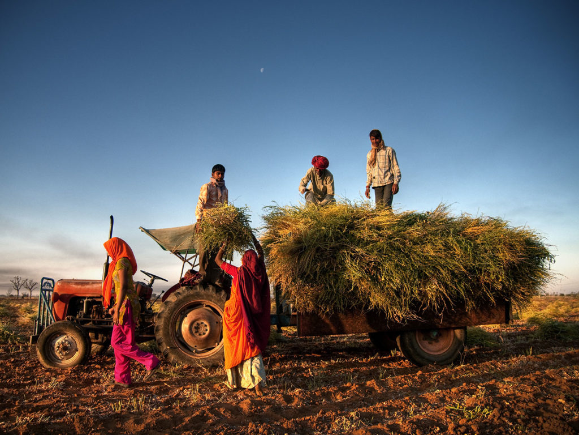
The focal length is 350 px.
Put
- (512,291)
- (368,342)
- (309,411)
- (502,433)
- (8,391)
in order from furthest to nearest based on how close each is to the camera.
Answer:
(368,342)
(512,291)
(8,391)
(309,411)
(502,433)

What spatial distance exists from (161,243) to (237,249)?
168cm

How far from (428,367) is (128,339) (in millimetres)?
3902

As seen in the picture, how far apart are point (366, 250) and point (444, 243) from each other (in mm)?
1036

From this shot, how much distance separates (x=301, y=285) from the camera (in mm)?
4121

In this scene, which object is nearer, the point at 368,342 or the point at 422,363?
the point at 422,363

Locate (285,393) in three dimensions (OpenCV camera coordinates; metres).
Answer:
(-0.04, 1.79, 3.51)

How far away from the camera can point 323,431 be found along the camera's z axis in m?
2.62

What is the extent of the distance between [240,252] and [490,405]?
2897mm

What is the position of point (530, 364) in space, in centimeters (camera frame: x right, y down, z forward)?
(327, 199, 468)

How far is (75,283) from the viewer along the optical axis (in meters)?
5.70

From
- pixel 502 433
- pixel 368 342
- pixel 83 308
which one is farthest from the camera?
pixel 368 342

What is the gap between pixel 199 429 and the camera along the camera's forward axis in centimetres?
263

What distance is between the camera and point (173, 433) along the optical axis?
8.30ft

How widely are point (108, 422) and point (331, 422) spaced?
5.82ft

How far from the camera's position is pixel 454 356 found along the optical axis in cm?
481

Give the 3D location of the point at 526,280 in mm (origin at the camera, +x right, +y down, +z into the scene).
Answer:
(3133, 827, 4578)

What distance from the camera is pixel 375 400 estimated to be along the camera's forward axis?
3328 millimetres

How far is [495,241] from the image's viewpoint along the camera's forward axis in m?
4.36

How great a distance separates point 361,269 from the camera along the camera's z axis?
3.98 m

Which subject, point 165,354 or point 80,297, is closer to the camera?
point 165,354

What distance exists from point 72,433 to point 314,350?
14.2ft

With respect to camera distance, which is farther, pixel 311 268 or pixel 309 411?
pixel 311 268
